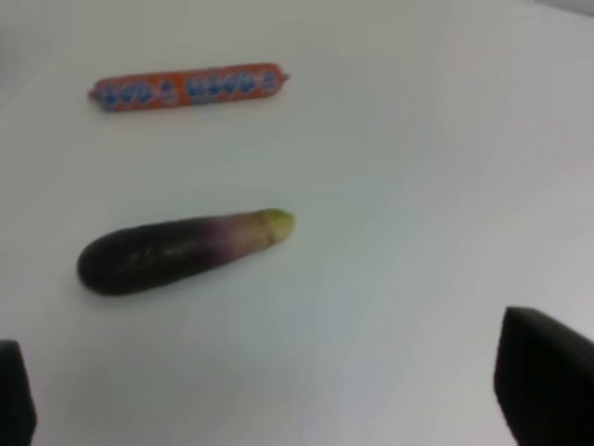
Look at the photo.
Point to a red sausage stick, then give the depth in centimeters. If something is missing from the image, reply "not visible". 185,86, 50.5 centimetres
Point to the aubergine, then give the depth in centimeters. If something is missing from the image, reply "not visible". 181,251, 40.0 centimetres
